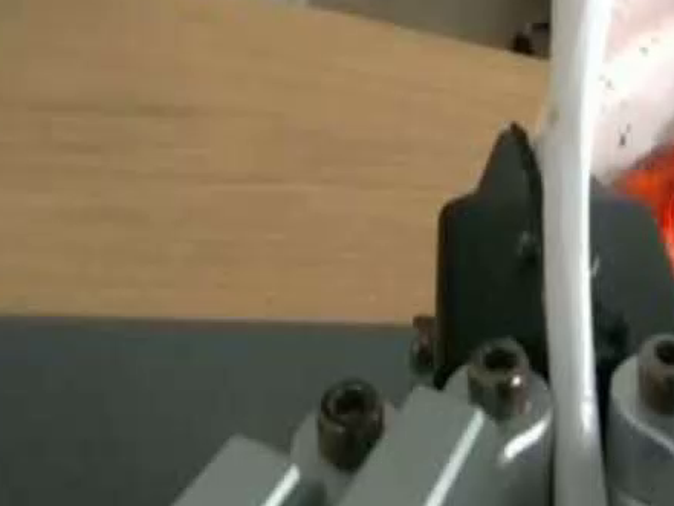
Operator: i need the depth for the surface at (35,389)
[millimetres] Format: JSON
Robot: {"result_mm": 462}
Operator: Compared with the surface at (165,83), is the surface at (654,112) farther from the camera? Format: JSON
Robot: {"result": false}
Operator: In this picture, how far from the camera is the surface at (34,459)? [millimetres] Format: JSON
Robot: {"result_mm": 445}
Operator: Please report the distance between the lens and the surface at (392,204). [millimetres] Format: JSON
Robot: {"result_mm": 614}
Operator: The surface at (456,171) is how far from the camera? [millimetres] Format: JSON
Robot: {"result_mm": 654}
